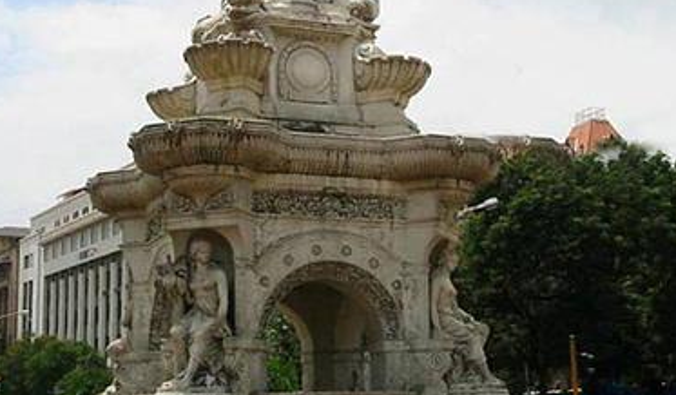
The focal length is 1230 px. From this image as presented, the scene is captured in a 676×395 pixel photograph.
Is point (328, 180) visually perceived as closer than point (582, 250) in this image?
Yes

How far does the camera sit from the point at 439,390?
45.0 feet

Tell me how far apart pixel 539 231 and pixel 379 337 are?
30266 mm

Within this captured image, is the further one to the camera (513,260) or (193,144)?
(513,260)

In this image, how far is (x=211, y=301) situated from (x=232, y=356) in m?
0.62

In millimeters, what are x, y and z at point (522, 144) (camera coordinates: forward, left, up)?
(73614, -10964, 3188)

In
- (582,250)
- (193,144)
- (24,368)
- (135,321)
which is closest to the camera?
(193,144)

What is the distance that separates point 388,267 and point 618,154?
3748 cm

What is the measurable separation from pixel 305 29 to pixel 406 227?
2629 millimetres

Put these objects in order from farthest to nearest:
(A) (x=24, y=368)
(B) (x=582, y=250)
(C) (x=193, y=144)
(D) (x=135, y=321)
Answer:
1. (A) (x=24, y=368)
2. (B) (x=582, y=250)
3. (D) (x=135, y=321)
4. (C) (x=193, y=144)

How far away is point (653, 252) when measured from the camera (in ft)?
142

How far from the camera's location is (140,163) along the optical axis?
1309 cm

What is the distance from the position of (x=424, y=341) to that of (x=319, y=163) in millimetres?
2307

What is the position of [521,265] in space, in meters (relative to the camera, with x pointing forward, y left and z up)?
(43.87, -6.43, -2.38)

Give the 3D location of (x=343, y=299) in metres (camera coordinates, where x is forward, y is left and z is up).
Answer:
(15.83, -0.07, -1.30)

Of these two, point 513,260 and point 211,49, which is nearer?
point 211,49

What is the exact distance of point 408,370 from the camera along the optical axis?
1383cm

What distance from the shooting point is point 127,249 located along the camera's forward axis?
15537 millimetres

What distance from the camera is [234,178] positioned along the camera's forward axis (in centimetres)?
1297

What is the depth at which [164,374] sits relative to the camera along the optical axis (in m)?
14.1

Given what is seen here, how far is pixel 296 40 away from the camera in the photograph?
14550 mm

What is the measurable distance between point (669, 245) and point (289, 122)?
103ft

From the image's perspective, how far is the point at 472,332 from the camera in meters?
14.0
